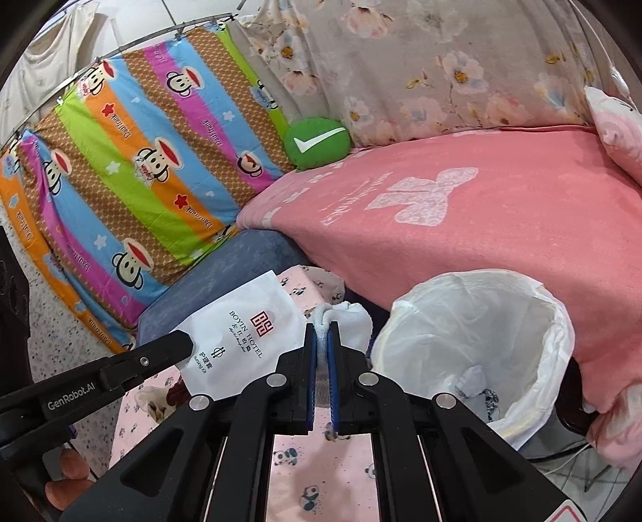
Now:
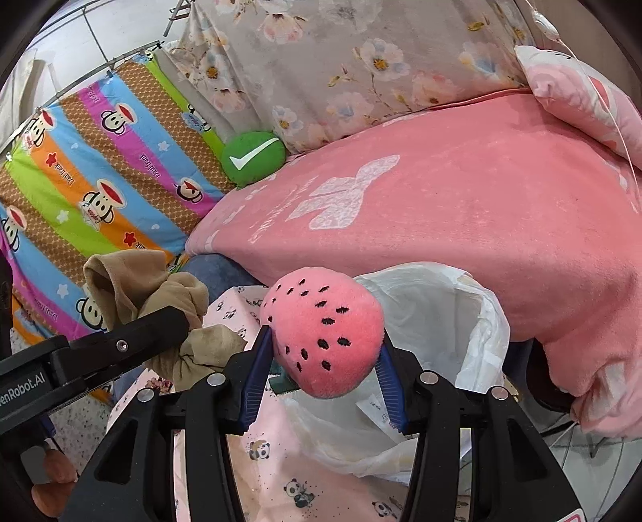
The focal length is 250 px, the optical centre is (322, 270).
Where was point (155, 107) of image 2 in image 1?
[224, 76]
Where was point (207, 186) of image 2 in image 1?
[267, 162]
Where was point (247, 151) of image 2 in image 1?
[313, 136]
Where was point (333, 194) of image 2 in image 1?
[415, 193]
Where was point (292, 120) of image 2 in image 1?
[363, 113]
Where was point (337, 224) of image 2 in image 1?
[425, 221]
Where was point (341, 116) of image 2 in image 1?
[413, 119]
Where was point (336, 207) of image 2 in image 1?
[421, 206]
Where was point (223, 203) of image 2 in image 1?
[281, 182]
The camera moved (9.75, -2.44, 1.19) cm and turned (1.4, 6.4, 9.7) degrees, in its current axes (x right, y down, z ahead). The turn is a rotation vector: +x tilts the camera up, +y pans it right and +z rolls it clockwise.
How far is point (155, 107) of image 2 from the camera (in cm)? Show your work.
Same point in image 1: (224, 76)
Lens distortion: too large to triangulate
Depth by eye ≈ 84.9 cm
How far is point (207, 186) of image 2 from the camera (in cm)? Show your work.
Same point in image 1: (267, 162)
Lens distortion: too large to triangulate
Depth by eye ≈ 115.6 cm
